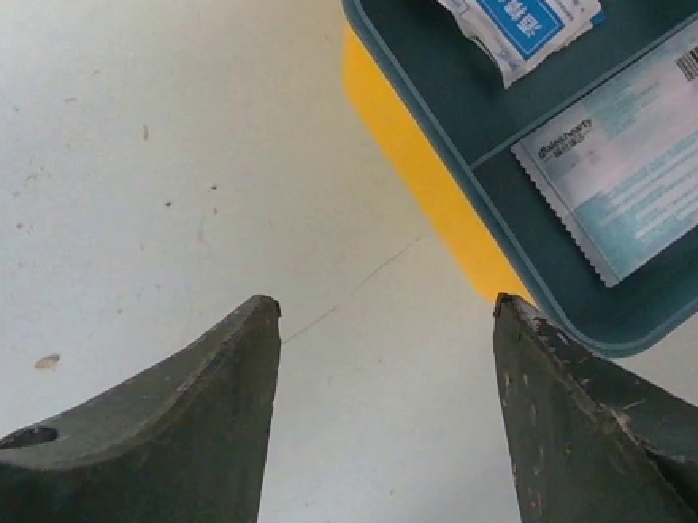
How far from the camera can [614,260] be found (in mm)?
229

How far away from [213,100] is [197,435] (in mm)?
263

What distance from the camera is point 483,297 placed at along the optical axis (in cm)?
33.6

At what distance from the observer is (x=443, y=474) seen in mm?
338

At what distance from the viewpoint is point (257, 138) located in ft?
1.075

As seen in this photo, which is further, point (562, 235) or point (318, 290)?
point (318, 290)

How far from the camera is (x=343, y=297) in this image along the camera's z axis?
332 millimetres

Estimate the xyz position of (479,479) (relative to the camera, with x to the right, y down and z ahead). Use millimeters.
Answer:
(65, 107, 339)

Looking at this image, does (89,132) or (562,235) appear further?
(89,132)

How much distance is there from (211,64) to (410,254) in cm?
13.2

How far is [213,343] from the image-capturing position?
115 mm

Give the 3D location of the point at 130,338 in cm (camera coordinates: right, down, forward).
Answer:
(-10.2, 3.6, 32.8)

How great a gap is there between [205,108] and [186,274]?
80 millimetres

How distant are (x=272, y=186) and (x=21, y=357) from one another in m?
0.140

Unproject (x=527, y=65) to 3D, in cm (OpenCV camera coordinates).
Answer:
(6.1, -6.7, 22.7)

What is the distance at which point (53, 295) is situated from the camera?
1.070 ft

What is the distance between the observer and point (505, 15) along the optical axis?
0.225 meters

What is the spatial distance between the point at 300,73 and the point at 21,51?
130 mm

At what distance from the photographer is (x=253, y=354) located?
0.390 feet
